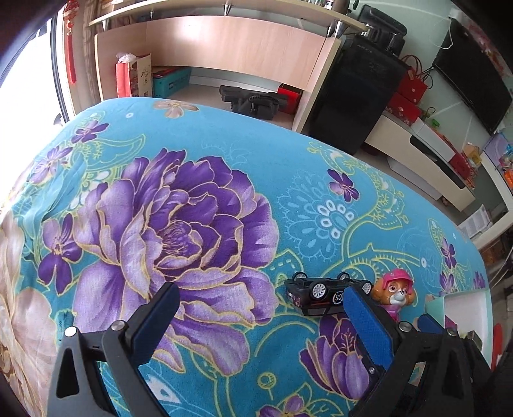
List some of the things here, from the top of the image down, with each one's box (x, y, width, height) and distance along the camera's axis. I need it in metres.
1. black mini fridge: [309, 35, 99, 120]; 0.680 m
2. teal storage box: [153, 66, 38, 32]; 0.941 m
3. red paper box: [277, 84, 26, 31]; 1.019 m
4. red paper box: [386, 93, 35, 33]; 0.867 m
5. wooden desk: [366, 115, 109, 96]; 0.931 m
6. white box: [387, 157, 55, 43]; 1.139 m
7. dog figurine: [370, 268, 46, 54]; 0.143 m
8. black toy car: [284, 271, 89, 45]; 0.119 m

